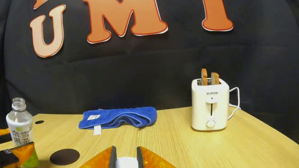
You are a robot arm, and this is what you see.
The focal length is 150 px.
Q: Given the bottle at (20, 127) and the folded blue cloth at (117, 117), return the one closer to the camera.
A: bottle
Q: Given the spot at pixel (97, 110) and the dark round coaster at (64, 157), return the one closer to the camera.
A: dark round coaster at (64, 157)
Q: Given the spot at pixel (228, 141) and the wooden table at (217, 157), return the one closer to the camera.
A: wooden table at (217, 157)
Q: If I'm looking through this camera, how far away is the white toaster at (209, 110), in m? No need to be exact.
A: 0.42
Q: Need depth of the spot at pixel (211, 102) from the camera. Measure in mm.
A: 407
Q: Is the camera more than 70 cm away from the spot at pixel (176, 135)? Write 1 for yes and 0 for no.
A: 0
